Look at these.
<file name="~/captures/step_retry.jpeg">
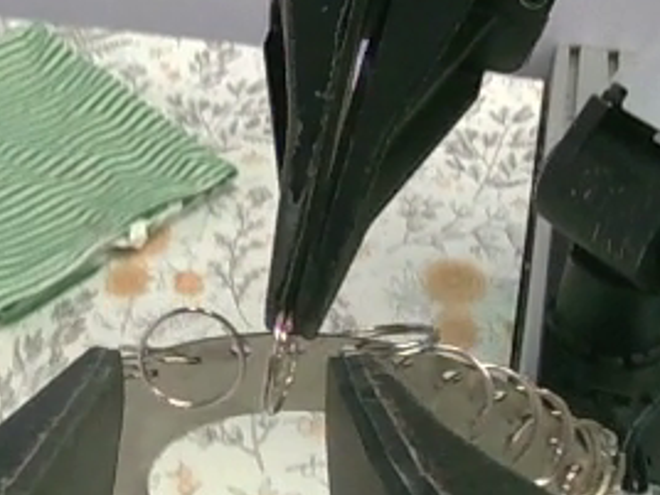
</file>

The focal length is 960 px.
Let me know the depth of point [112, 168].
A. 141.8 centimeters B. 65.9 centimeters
B. 65.9 centimeters
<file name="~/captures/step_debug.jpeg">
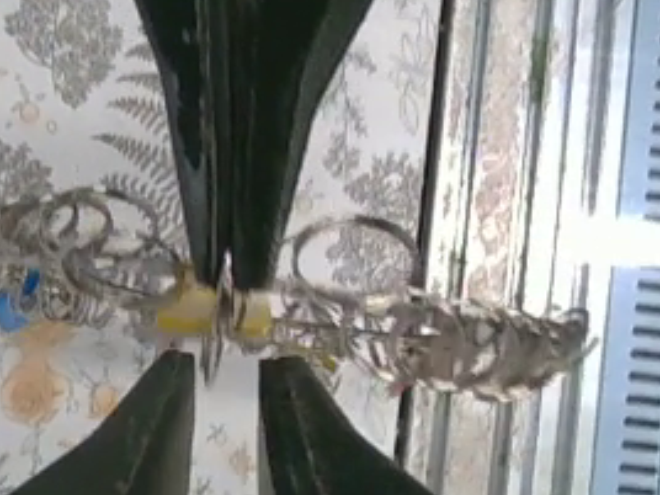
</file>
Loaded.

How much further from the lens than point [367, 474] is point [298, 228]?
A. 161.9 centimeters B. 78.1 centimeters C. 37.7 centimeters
C. 37.7 centimeters
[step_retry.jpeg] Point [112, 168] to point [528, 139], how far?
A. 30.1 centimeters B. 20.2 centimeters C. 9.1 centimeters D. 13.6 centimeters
A. 30.1 centimeters
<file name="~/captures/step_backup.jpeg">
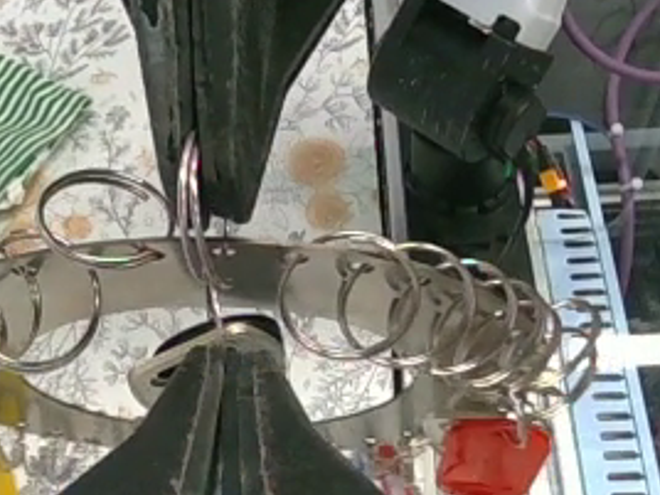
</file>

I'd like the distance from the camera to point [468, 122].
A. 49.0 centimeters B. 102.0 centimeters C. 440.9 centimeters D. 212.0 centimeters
A. 49.0 centimeters
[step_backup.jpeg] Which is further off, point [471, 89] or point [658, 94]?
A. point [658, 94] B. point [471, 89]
A. point [658, 94]
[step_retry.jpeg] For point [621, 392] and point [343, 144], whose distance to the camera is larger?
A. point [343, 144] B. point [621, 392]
B. point [621, 392]
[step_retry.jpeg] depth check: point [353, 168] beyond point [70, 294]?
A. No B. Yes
A. No
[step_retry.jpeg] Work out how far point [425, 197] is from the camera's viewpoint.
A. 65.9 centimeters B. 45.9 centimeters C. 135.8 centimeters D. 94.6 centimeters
A. 65.9 centimeters
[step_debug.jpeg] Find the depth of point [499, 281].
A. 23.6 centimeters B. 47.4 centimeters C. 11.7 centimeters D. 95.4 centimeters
B. 47.4 centimeters
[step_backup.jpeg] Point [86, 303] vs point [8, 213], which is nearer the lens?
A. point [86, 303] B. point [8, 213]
A. point [86, 303]
